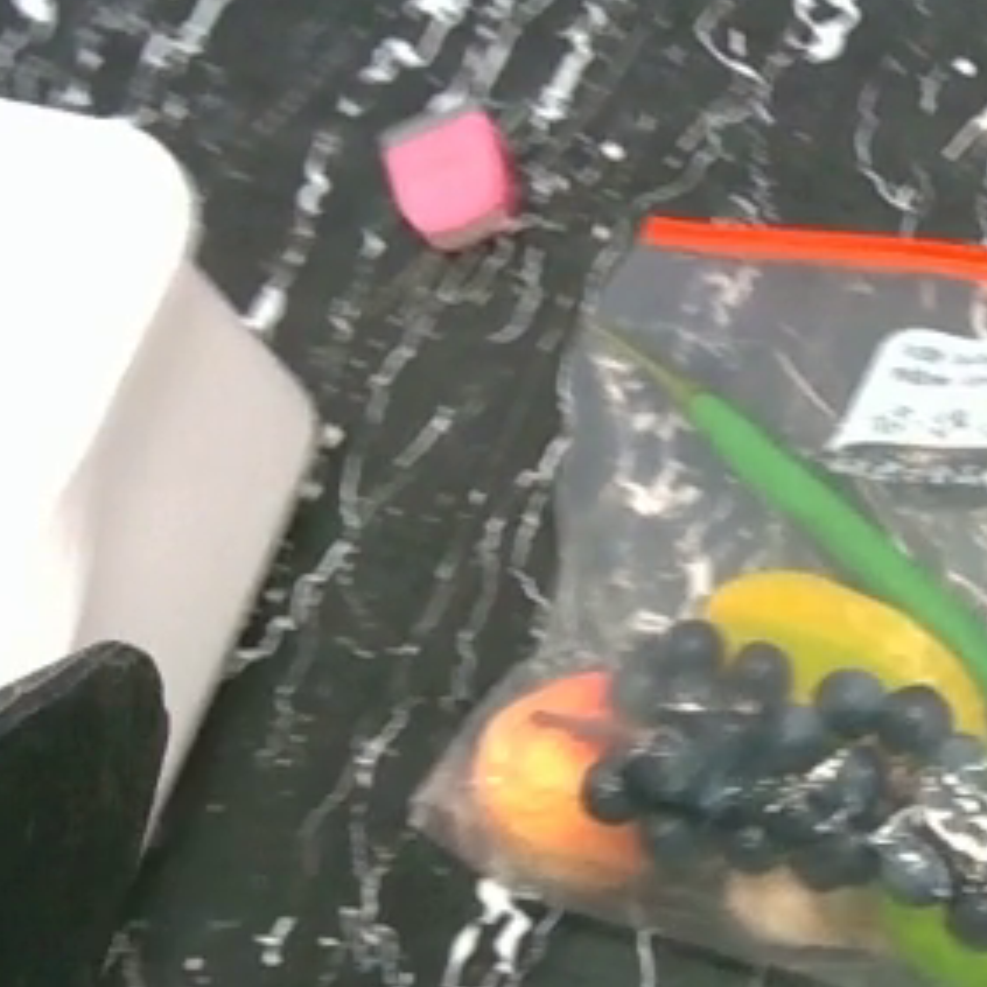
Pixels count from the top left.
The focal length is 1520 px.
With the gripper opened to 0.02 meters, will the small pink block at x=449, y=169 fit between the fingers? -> No.
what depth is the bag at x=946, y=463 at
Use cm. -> About 49.8 centimeters.
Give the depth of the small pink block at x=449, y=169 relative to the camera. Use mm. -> About 578 millimeters from the camera.
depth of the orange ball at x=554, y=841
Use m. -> The depth is 0.432 meters.
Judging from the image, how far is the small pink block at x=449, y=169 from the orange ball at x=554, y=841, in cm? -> They're about 27.1 centimeters apart.
